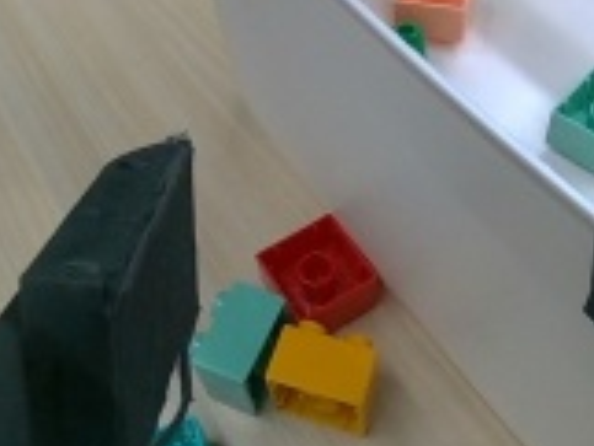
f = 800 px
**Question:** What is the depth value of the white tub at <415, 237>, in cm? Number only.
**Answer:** 22.7

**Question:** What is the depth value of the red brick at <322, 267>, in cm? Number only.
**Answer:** 28.7

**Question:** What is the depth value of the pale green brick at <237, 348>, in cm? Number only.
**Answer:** 25.8

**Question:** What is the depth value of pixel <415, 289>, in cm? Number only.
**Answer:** 25.7

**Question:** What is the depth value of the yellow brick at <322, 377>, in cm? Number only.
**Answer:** 25.1

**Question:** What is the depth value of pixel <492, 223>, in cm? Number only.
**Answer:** 17.5

